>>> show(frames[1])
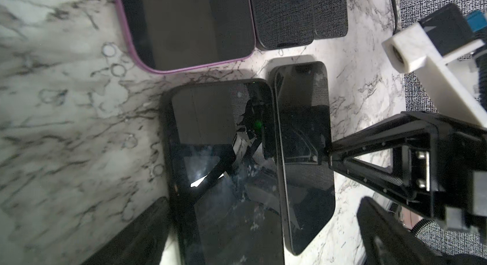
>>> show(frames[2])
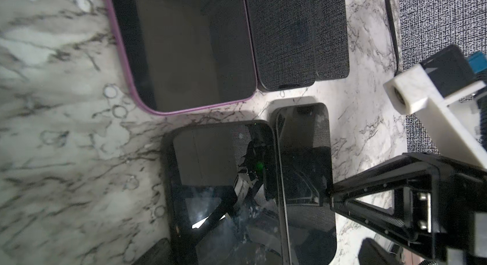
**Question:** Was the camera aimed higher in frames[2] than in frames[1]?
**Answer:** Yes.

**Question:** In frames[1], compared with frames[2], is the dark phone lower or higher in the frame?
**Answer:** Higher.

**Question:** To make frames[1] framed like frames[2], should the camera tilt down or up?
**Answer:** Up.

